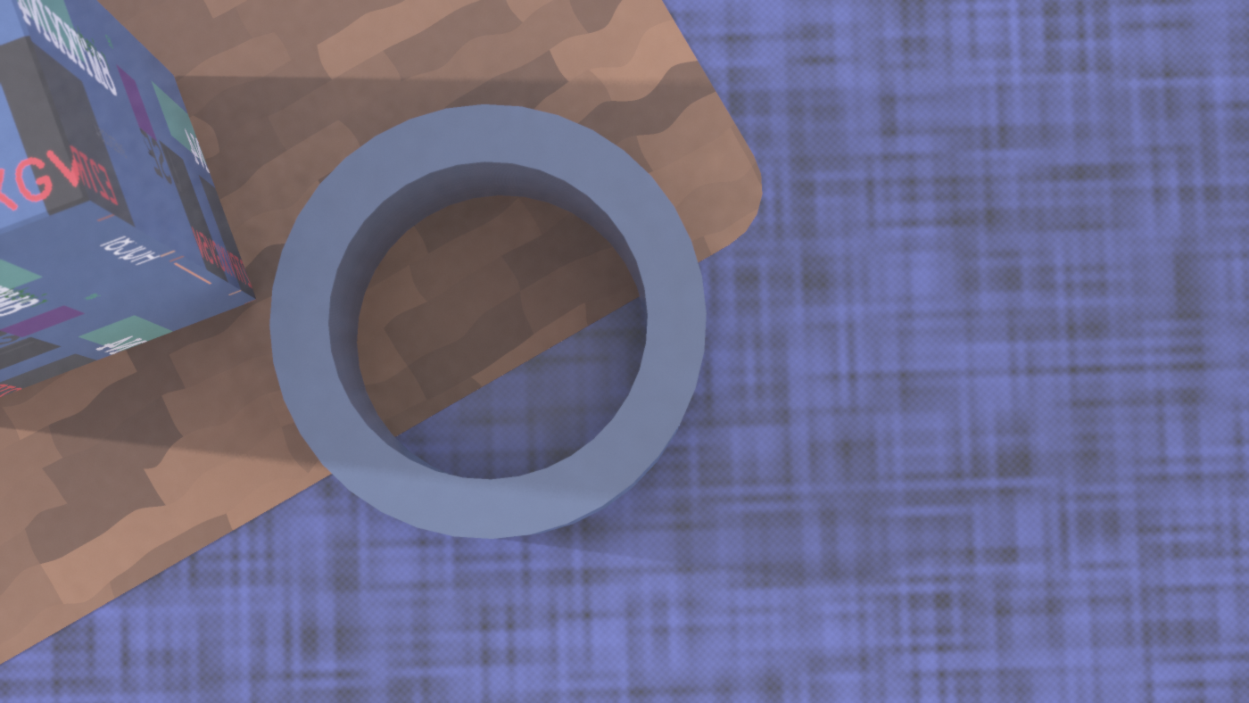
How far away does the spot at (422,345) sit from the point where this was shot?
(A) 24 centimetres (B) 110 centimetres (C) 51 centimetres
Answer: C
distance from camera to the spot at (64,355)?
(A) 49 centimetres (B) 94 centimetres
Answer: A
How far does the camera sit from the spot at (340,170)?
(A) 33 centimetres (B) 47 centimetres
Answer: B
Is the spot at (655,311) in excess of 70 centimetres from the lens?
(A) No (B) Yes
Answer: A
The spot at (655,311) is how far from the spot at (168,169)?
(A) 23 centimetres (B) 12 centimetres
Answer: B
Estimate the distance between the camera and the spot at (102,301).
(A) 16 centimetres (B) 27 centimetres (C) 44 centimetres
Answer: C
